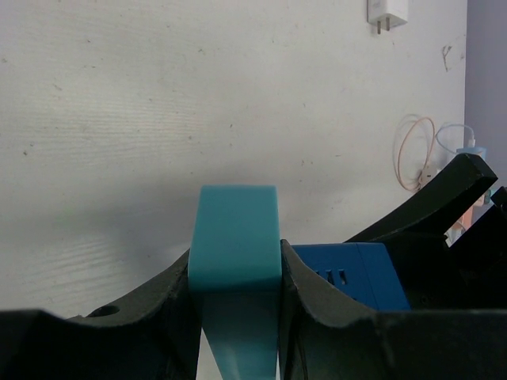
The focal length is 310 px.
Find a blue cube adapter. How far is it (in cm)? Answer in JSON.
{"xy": [234, 260], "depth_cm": 10.1}
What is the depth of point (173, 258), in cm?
26.9
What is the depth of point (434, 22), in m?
0.518
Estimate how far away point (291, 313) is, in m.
0.087
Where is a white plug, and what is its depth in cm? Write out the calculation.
Location: (386, 13)
Opposite edges: (367, 17), (407, 17)
Size in pixels = 407 - 367 = 40 px
Physical size ≈ 5.3 cm
Depth = focal length * physical size / size in pixels = 310 * 5.3 / 40 = 41.1 cm
